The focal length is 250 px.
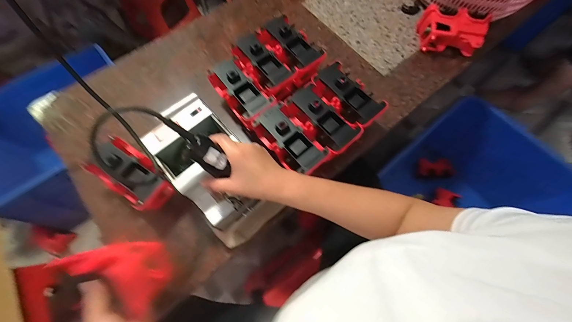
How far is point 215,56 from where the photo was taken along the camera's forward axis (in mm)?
666

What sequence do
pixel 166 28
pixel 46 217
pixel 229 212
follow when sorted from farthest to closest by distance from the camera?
pixel 166 28 > pixel 46 217 > pixel 229 212

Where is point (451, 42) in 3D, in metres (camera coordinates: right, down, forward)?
(0.414, -0.296, 0.627)

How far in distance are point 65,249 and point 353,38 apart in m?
1.446

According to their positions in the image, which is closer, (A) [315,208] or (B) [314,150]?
(A) [315,208]

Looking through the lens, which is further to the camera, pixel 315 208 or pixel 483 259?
pixel 315 208

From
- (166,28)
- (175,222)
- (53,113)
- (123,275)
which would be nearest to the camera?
(123,275)

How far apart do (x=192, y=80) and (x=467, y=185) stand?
3.947 ft

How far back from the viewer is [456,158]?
99.2 cm

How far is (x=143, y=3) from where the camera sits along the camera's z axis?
1.348 meters

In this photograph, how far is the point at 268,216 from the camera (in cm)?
50.0

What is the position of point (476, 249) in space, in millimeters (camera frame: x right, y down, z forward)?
(175, 81, 230)

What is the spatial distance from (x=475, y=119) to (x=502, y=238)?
0.740 metres

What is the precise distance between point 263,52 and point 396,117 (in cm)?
34.0

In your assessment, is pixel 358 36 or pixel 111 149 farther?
pixel 358 36

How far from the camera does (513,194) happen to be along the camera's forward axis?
969mm

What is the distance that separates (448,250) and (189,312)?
734mm

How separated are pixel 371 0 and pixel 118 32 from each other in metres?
1.571

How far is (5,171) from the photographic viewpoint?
0.998 meters

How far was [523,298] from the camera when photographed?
0.178 metres

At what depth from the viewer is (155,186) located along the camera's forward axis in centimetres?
45.9

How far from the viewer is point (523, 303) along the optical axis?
0.176 metres

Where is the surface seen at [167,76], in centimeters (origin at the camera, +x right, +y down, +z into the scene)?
(-30.5, -21.7, 64.4)
